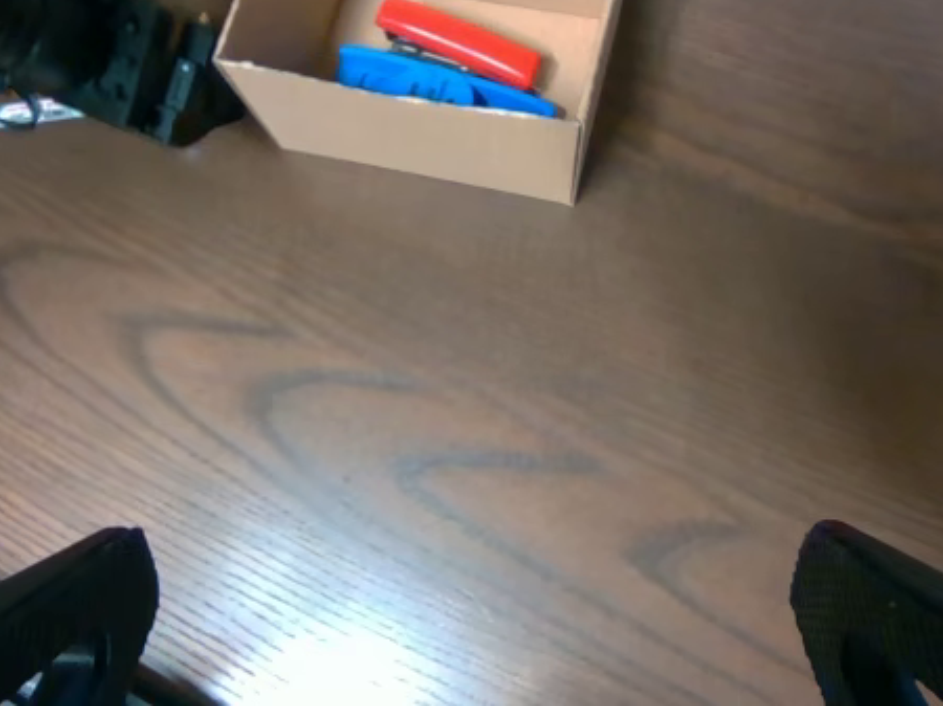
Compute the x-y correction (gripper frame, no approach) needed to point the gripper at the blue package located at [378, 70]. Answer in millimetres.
57 millimetres left, 42 millimetres up
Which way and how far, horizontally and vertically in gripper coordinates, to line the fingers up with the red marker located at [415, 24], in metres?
0.033 metres left, 0.067 metres up
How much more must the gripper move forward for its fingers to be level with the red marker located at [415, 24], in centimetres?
36.7 centimetres
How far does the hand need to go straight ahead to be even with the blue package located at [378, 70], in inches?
14.4 inches
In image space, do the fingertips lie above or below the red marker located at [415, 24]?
below
